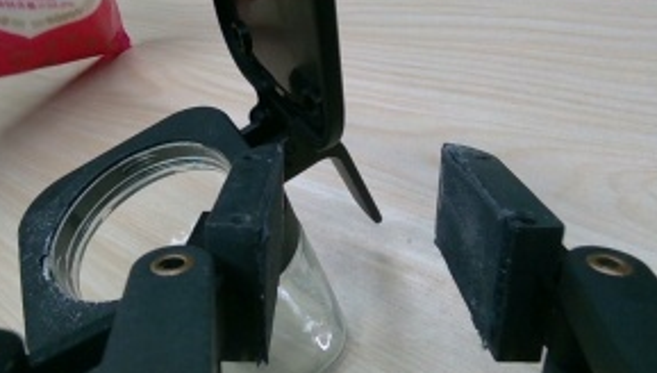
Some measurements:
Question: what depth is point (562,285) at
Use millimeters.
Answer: 71

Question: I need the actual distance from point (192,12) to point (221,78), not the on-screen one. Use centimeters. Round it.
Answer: 12

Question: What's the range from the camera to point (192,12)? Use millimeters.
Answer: 410

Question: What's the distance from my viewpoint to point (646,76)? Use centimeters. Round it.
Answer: 24

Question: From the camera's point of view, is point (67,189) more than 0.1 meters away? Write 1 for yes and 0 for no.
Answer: 1

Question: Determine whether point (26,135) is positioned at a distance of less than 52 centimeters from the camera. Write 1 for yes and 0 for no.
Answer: 1

